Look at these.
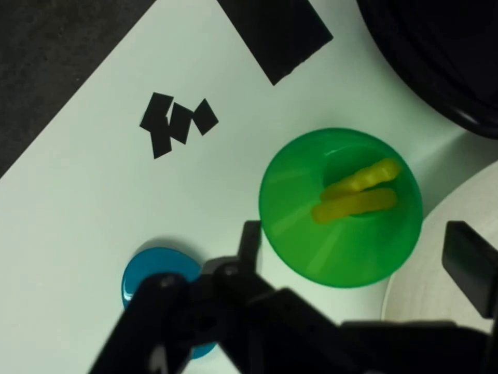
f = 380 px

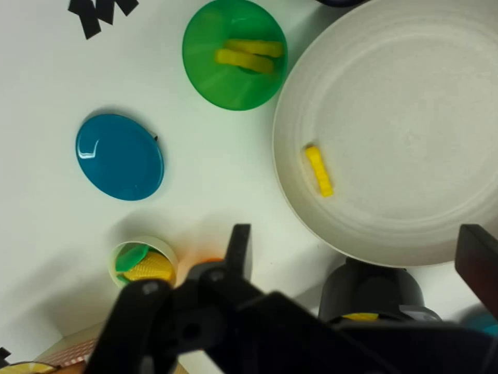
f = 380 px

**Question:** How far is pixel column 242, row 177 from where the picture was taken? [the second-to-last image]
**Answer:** 28.0 centimeters

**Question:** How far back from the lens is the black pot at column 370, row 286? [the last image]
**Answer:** 36.4 centimeters

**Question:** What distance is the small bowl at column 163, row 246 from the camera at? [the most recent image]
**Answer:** 43.2 centimeters

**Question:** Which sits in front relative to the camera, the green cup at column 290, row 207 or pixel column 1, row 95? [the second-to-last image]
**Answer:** the green cup at column 290, row 207

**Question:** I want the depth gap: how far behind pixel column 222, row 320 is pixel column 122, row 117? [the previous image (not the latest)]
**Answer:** 19.7 centimeters

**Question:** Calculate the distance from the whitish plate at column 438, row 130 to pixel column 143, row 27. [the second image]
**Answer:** 28.5 centimeters

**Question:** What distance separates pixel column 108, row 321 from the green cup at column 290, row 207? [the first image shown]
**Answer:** 24.7 centimeters

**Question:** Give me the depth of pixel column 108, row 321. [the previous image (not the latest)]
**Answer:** 36.0 centimeters

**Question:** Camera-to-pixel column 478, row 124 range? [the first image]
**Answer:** 18.6 centimeters

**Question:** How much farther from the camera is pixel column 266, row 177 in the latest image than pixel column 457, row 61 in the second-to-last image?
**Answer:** 18.7 centimeters

